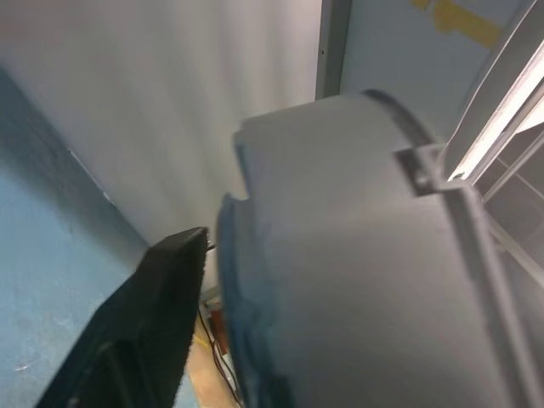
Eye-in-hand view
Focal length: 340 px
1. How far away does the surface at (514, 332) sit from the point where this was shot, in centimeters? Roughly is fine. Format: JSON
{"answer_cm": 6}
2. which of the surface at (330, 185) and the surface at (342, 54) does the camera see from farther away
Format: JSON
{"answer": "surface at (342, 54)"}
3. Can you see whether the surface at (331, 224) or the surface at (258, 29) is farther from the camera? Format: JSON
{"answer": "surface at (258, 29)"}
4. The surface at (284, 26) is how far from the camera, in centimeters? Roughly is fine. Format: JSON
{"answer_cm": 53}
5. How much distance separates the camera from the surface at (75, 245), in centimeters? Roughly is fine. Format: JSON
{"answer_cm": 39}
